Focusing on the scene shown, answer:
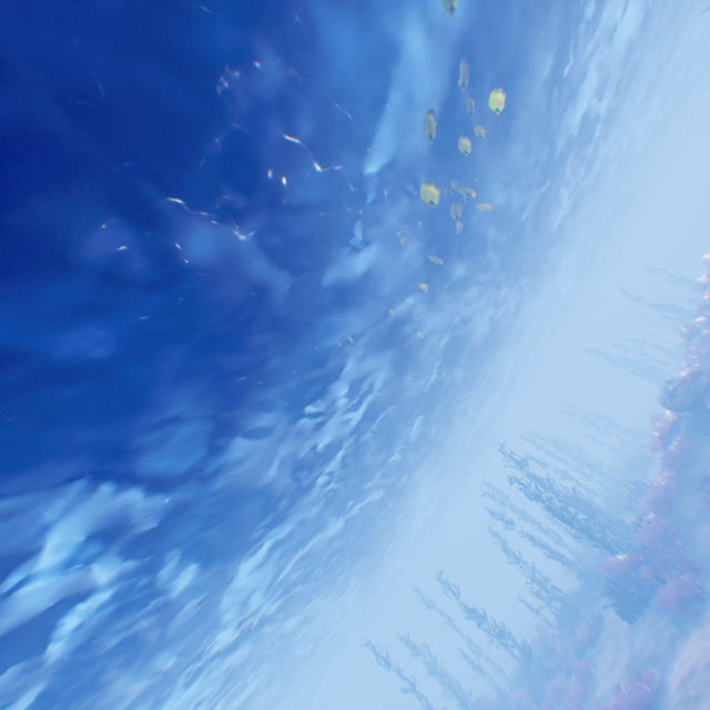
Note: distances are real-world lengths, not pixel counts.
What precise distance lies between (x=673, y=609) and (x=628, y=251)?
75.1 meters

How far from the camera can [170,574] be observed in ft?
36.3

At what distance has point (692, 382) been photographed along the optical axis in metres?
15.2

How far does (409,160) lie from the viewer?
32.4ft

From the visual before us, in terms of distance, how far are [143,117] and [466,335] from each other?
18717 millimetres

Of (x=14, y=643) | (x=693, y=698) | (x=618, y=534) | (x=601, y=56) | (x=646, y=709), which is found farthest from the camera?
(x=618, y=534)

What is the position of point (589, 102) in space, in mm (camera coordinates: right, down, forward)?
(11525, -12397, 17438)

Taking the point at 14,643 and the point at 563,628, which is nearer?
the point at 14,643

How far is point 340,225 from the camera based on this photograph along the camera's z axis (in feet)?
30.0

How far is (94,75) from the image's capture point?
462 centimetres

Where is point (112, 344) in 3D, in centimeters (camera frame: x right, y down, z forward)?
(-440, -19, 644)

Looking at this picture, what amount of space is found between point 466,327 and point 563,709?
1832cm

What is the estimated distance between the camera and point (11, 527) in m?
6.71

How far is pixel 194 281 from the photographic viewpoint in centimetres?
700

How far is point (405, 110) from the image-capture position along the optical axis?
8.86m

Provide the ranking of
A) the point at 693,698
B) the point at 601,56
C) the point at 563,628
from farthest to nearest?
the point at 563,628 > the point at 601,56 > the point at 693,698

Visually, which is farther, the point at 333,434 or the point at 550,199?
the point at 550,199

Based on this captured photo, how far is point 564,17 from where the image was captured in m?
12.1

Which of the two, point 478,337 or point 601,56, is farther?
point 478,337

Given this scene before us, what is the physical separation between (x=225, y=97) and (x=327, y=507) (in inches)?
678

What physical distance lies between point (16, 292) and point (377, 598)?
180 ft

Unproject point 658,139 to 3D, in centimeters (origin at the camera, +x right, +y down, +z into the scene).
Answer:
(2997, -2131, 3506)

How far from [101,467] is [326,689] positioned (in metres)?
69.3
